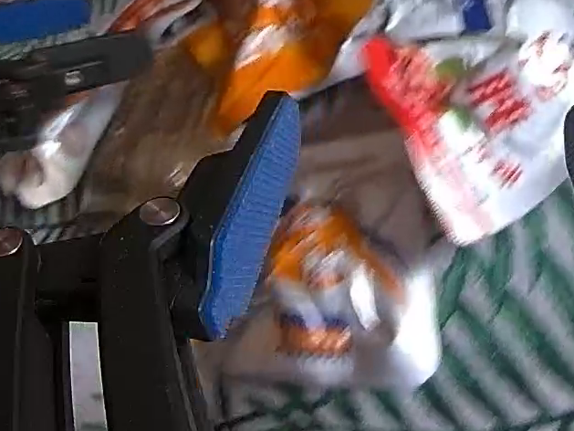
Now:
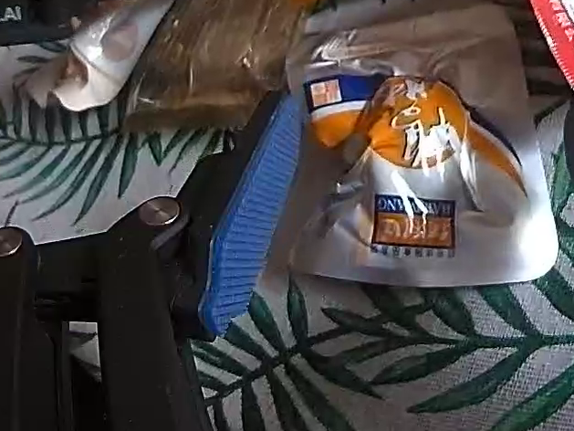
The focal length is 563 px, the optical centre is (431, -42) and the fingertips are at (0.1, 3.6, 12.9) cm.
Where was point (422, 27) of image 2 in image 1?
[331, 151]
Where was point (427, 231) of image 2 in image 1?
[324, 342]
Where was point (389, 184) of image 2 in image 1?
[290, 303]
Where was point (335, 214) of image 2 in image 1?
[249, 321]
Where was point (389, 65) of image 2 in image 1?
[299, 187]
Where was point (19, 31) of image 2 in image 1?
out of view
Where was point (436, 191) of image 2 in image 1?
[330, 311]
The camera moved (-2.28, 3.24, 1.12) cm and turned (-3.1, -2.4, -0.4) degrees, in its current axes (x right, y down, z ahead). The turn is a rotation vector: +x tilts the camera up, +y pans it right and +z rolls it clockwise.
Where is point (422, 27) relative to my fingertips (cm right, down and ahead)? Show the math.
Match in image 1: (331, 151)
Lens distortion: too large to triangulate
Depth ≈ 16.5 cm
Right of the camera = (x - centre x) * depth / focal length = (422 - 431) * 16.5 / 563 = -0.3 cm
Down from the camera = (y - centre y) * depth / focal length = (27 - (-42)) * 16.5 / 563 = 2.0 cm
Offset = (right, down, depth) - fingertips = (-0.3, 2.0, 16.5) - (0.1, 3.6, 12.9) = (-0.4, -1.6, 3.6) cm
Between the fingers? no
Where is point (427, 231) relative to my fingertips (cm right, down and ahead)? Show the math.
Match in image 1: (324, 342)
Lens distortion: too large to triangulate
Depth ≈ 11.6 cm
Right of the camera ≈ -0.1 cm
Down from the camera ≈ 6.1 cm
Offset = (right, down, depth) - fingertips = (-0.1, 6.1, 11.6) - (0.1, 3.6, 12.9) = (-0.2, 2.5, -1.3) cm
Between the fingers? no
